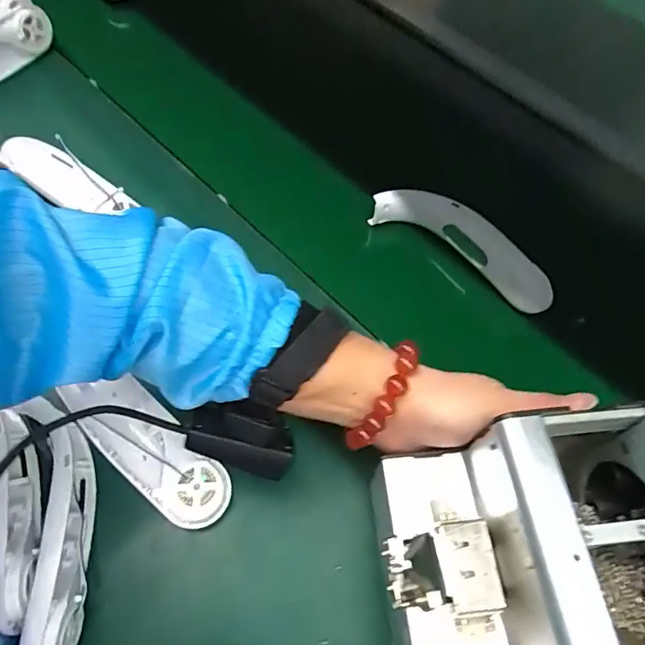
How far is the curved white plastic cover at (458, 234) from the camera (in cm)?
50.1
